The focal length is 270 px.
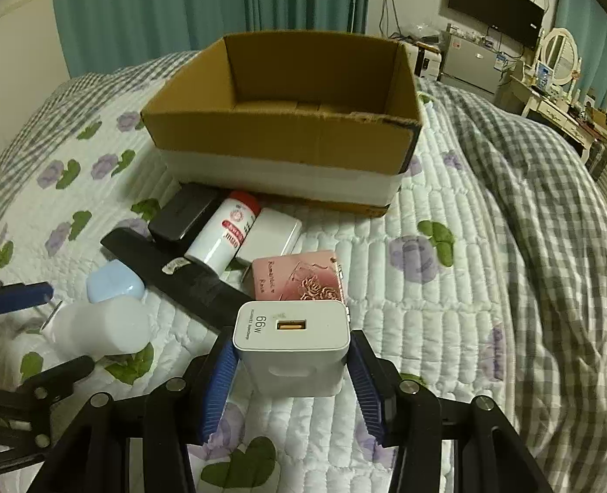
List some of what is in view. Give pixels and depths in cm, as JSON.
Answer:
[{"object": "pink rose tin", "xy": [298, 277], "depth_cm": 19.7}, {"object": "cardboard box", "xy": [293, 147], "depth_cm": 17.7}, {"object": "quilt", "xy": [445, 347], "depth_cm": 16.2}]

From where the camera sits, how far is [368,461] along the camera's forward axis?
12.5 centimetres

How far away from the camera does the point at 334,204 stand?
0.236m

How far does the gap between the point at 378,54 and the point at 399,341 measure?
0.978 feet

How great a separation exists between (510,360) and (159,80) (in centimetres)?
63.6

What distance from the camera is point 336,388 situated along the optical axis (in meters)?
0.121

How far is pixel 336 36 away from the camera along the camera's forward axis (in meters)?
0.234

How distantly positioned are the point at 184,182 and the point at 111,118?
0.749ft

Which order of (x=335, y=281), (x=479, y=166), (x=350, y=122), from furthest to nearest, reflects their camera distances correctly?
(x=479, y=166) > (x=335, y=281) > (x=350, y=122)

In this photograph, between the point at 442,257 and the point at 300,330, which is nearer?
the point at 300,330

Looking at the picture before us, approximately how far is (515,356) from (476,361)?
36 millimetres

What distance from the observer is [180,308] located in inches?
7.20

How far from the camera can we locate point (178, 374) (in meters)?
0.152

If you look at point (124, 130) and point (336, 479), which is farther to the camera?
point (124, 130)

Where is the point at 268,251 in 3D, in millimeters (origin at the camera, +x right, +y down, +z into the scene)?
(-28, 4, 215)

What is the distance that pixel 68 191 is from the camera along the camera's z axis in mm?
231

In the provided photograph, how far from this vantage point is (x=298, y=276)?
19.7 centimetres

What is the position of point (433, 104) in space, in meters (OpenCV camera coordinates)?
(0.203, -0.223, 0.340)
